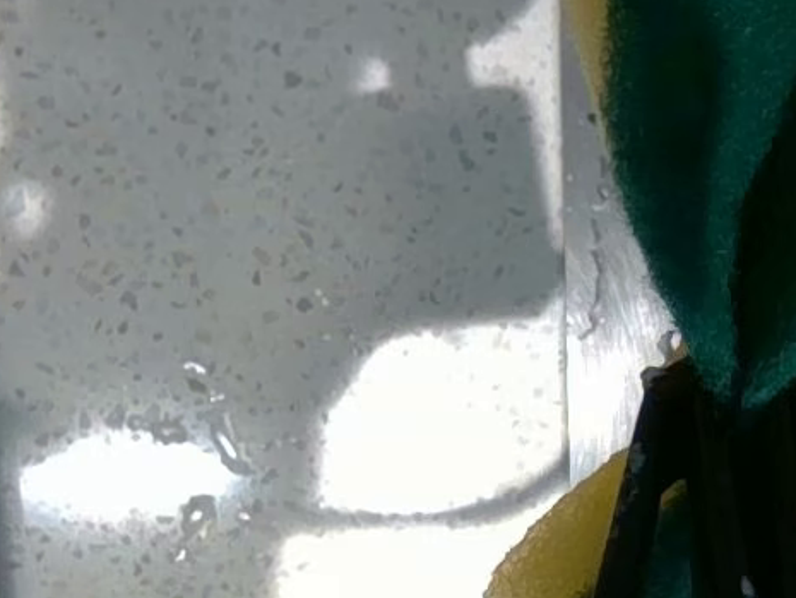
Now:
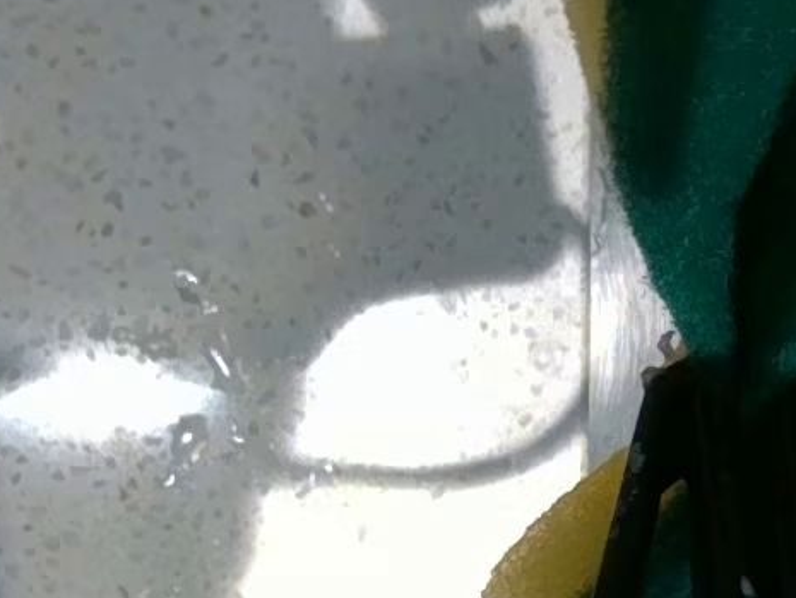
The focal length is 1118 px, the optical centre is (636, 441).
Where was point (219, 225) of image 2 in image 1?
[224, 321]
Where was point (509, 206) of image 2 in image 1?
[490, 293]
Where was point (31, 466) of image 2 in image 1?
[53, 545]
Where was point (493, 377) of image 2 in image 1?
[479, 453]
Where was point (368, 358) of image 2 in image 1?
[362, 439]
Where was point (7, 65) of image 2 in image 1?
[34, 185]
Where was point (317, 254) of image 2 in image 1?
[314, 344]
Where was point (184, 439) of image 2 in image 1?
[193, 517]
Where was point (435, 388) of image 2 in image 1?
[425, 464]
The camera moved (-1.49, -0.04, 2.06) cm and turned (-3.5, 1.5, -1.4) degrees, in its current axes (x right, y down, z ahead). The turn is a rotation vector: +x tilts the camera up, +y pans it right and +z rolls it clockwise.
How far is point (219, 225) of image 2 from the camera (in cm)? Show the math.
Match in image 1: (224, 321)
Lens distortion: small
With the camera's turn undone = (224, 321) rotated by (3.5, -1.5, 1.4) degrees = (191, 239)
Shift in x = 191 - 219 = -28 px
Pixels from centre = 191 - 636 = -445 px
Depth = (focal length · move right - pixels from centre · move ahead) / shift = (1118 · (-1.49) - (-445) · 2.06) / (-28) = (-1665.82 - (-916.7)) / (-28) = -749.12 / (-28) = 26.8 cm
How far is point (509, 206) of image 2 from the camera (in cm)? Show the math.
Match in image 1: (490, 293)
Lens distortion: small
With the camera's turn undone = (490, 293) rotated by (3.5, -1.5, 1.4) degrees = (463, 218)
Shift in x = 463 - 509 = -46 px
Pixels from centre = 463 - 636 = -173 px
Depth = (focal length · move right - pixels from centre · move ahead) / shift = (1118 · (-1.49) - (-173) · 2.06) / (-46) = (-1665.82 - (-356.38)) / (-46) = -1309.44 / (-46) = 28.5 cm
